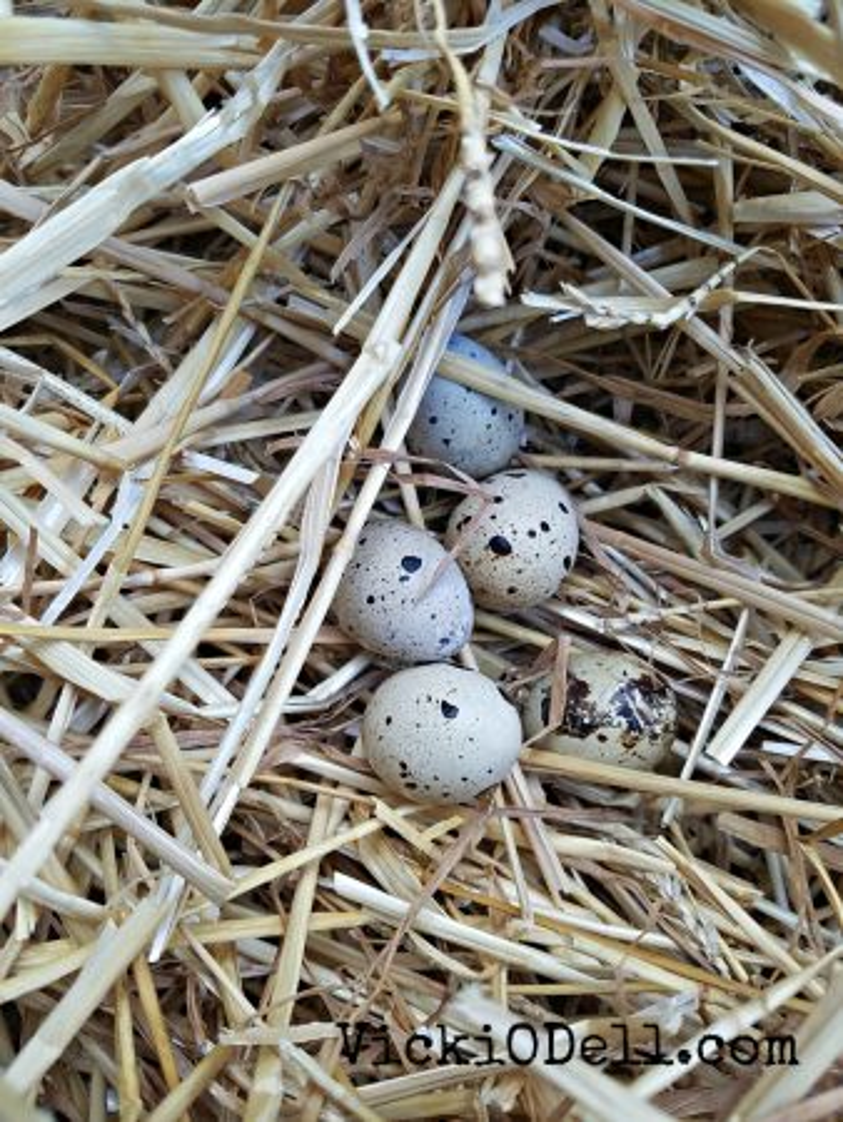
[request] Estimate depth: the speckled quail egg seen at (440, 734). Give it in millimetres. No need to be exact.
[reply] 373 millimetres.
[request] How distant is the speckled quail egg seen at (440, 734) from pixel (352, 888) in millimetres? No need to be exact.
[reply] 33 millimetres.
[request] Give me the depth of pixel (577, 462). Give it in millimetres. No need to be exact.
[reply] 411 millimetres.
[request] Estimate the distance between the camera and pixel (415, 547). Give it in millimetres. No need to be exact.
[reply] 385 millimetres.
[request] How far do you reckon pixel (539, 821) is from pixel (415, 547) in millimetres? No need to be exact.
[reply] 59 millimetres.
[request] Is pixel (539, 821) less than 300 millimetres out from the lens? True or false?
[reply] False.
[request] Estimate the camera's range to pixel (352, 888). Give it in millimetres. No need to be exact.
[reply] 370 millimetres.
